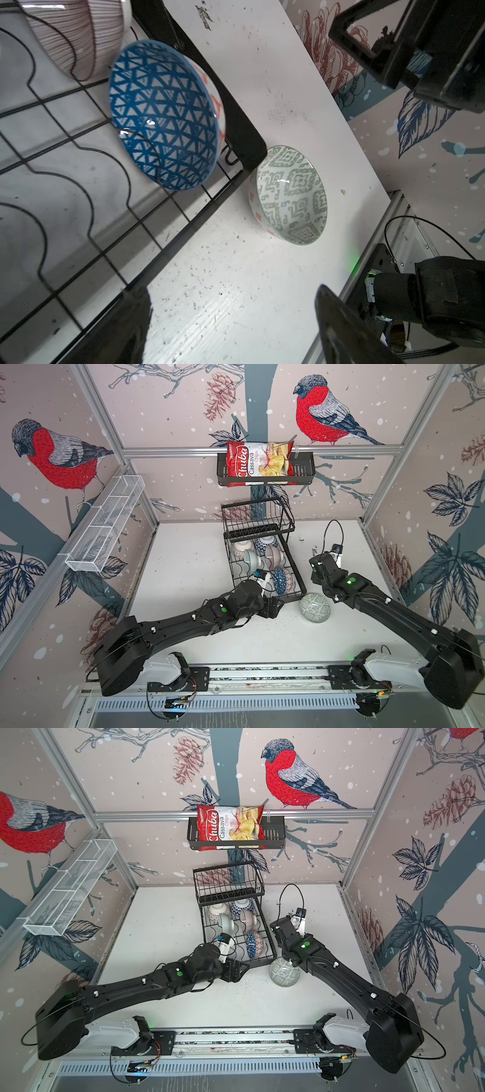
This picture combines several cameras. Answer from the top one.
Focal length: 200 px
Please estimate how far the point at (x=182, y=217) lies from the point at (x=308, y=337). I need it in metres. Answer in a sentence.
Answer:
Taking depth into account, the point at (x=182, y=217) and the point at (x=308, y=337) are 0.220 m apart.
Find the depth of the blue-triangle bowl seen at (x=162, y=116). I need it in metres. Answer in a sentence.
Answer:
As far as I can tell, the blue-triangle bowl seen at (x=162, y=116) is 0.214 m from the camera.
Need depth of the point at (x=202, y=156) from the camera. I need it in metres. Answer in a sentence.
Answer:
The camera is separated from the point at (x=202, y=156) by 0.210 m.
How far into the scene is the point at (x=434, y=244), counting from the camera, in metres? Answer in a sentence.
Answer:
Along the camera's viewing axis, the point at (x=434, y=244) is 0.560 m out.
